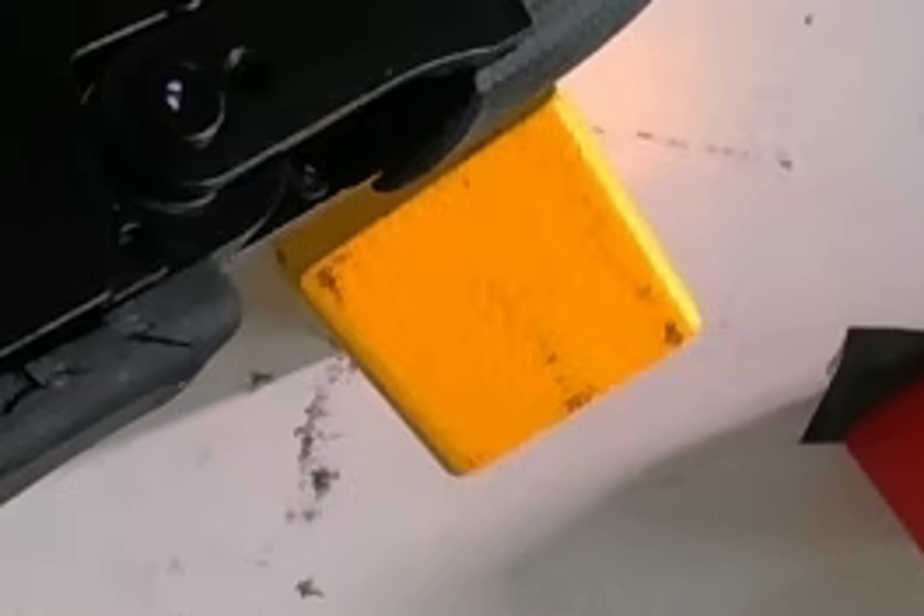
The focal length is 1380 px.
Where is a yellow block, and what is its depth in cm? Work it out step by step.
Position in the image: (498, 292)
Opposite edges: (361, 363), (631, 201)
Apparent span = sqrt((631 - 361)^2 + (363 - 201)^2) = 315 px
Actual span ≈ 4.5 cm
Distance from the camera = focal length * actual span / apparent span = 1380 * 4.5 / 315 = 19.7 cm
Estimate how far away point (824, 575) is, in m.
0.311
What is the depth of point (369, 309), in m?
0.198
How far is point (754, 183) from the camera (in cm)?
24.9
